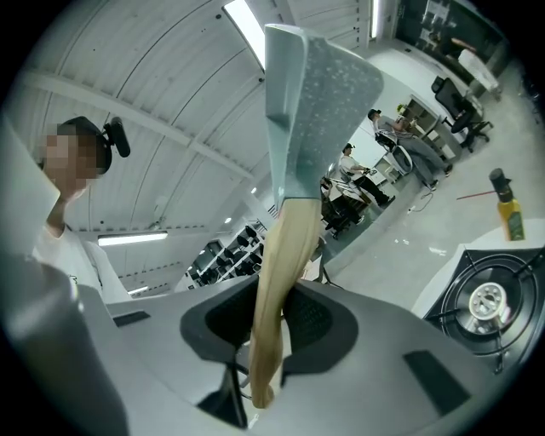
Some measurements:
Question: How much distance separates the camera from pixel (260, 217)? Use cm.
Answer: 270.4 cm

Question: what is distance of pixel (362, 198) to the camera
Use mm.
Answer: 3558 mm

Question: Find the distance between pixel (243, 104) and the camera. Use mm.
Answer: 1455 mm

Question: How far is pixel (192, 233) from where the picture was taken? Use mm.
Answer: 2774 mm

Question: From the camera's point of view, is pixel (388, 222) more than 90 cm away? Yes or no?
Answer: yes

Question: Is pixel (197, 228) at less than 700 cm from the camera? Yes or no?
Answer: yes

